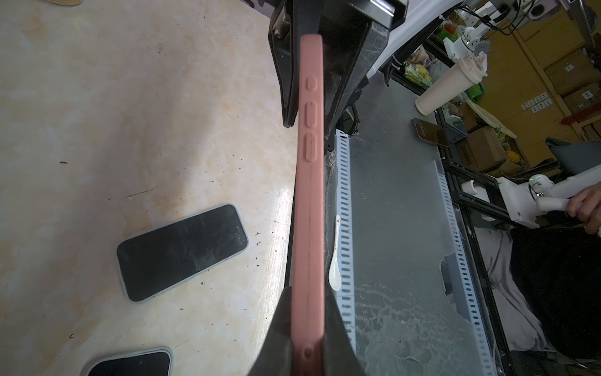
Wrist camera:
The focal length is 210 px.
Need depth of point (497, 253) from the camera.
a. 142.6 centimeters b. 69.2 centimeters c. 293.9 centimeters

b.

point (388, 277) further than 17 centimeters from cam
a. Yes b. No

a.

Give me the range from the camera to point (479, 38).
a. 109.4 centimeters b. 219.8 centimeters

a.

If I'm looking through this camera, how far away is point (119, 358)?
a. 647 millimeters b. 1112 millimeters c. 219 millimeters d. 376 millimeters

c.

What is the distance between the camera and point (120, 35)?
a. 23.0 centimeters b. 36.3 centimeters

b.

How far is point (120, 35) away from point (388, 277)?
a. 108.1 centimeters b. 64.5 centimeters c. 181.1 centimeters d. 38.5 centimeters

b.

